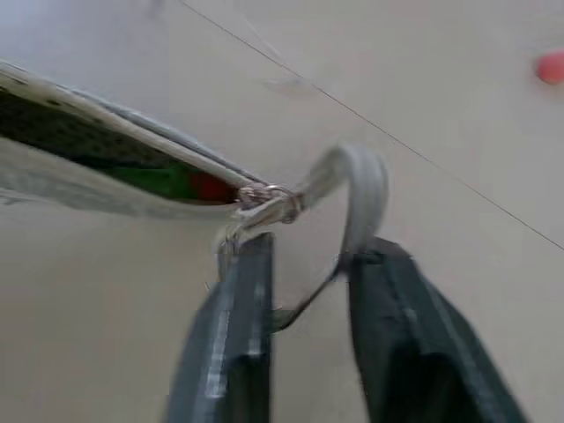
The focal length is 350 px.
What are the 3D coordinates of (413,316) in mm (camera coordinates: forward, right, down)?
(64, 25, 20)

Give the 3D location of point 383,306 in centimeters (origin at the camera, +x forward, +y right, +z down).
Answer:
(6.8, 2.1, 1.8)

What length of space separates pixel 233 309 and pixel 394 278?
0.03 meters

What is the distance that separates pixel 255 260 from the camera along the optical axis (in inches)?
3.10

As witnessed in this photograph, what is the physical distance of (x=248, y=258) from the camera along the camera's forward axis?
0.259 feet

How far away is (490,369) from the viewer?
62 millimetres

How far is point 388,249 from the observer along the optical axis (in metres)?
0.08

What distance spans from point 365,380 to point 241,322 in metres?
0.03

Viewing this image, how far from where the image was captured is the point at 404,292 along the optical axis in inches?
2.69

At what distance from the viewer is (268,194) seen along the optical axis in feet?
0.32

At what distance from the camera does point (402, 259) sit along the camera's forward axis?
0.251 ft

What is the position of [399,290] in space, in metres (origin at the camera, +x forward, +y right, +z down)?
(0.069, 0.024, 0.016)

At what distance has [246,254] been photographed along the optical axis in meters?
0.08

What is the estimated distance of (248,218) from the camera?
97 millimetres
